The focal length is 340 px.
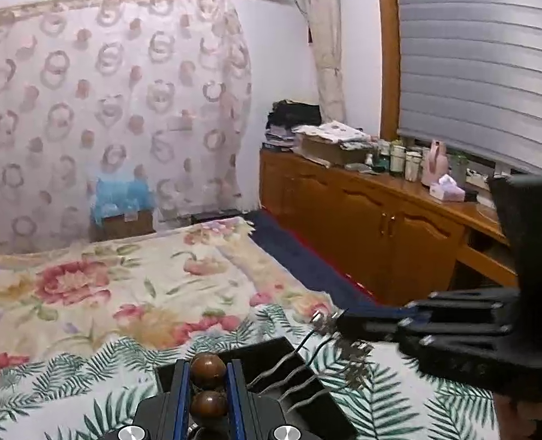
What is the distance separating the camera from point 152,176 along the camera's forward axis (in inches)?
79.00

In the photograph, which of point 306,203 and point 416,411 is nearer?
point 416,411

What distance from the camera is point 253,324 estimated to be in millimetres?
740

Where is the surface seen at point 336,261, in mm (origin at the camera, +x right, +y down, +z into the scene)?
(371, 225, 1872)

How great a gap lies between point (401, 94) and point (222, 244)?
4.811 ft

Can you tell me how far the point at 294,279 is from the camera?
1108 mm

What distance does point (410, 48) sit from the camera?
1.73 m

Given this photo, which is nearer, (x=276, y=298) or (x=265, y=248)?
(x=276, y=298)

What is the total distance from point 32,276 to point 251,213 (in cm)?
103.2

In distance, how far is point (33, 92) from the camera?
4.749ft

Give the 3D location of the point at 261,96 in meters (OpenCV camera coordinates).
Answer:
(-0.037, -0.873, 2.248)

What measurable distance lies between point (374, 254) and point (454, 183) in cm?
54.0

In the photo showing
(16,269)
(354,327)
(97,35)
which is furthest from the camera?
(97,35)

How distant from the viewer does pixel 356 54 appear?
2.01 metres

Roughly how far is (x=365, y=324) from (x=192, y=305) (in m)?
0.78

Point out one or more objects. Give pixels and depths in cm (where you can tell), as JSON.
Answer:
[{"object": "floral bedspread", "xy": [101, 292], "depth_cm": 92.5}, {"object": "wooden cabinet", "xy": [373, 227], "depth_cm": 161.1}, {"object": "black open box", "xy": [313, 417], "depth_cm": 25.2}, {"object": "brown wooden bead bracelet", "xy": [208, 368]}]

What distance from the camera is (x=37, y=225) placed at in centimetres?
165.1

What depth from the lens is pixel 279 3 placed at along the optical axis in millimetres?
2120
